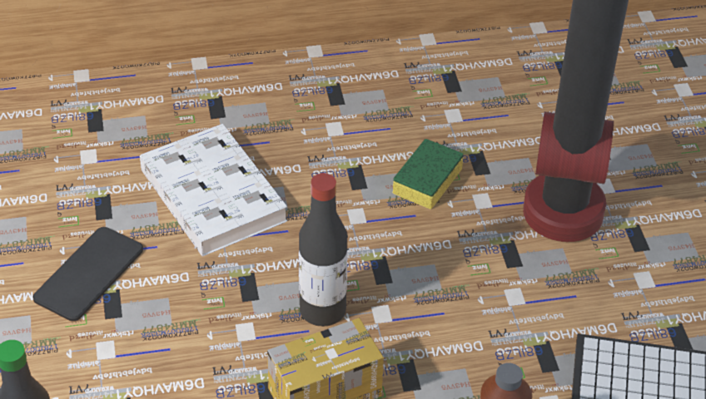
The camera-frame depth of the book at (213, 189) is 2.04 m.
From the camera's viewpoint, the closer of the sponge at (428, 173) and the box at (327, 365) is the box.
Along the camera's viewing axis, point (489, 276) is 1.98 m out.
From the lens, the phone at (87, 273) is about 1.96 m away.
